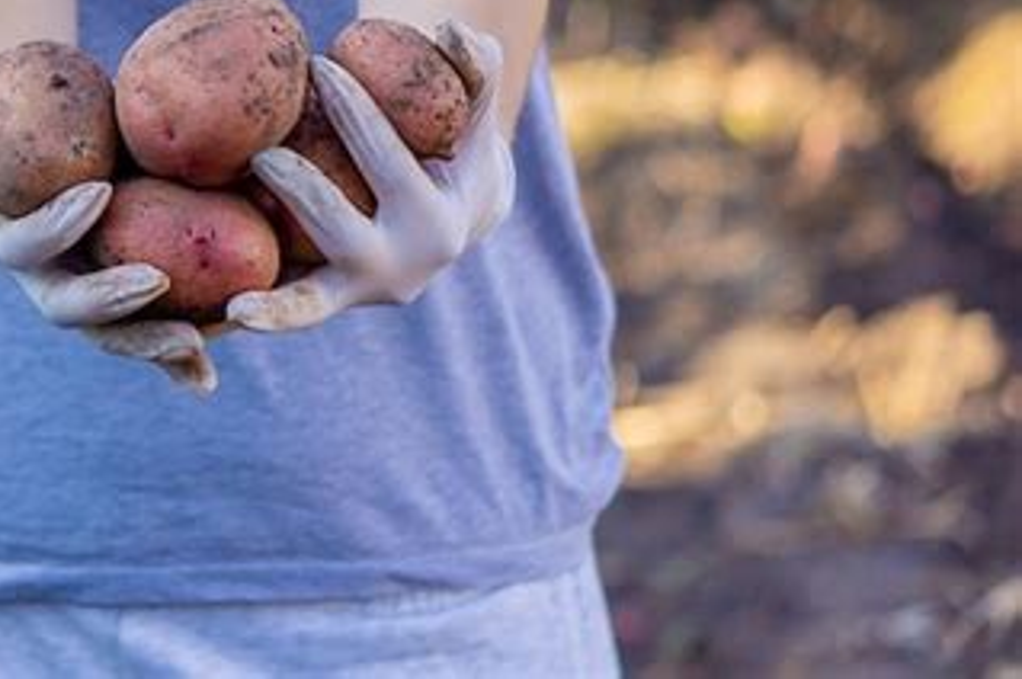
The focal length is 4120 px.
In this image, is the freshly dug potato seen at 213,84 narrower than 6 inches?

Yes

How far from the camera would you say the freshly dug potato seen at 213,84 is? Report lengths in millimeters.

About 1629 millimeters.

